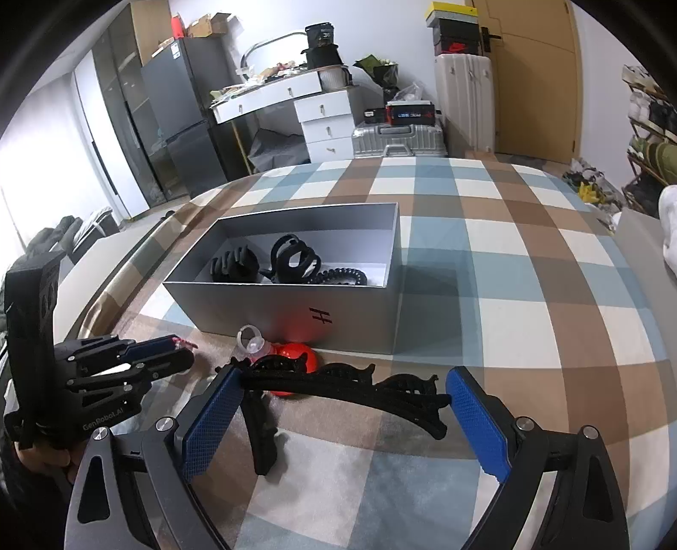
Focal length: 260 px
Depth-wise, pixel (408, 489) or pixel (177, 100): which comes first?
Pixel (408, 489), I think.
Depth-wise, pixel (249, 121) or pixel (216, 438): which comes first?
Pixel (216, 438), I think.
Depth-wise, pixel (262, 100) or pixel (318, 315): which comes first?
Pixel (318, 315), I think.
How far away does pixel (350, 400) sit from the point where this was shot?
Pixel (350, 400) sits about 0.100 metres away.
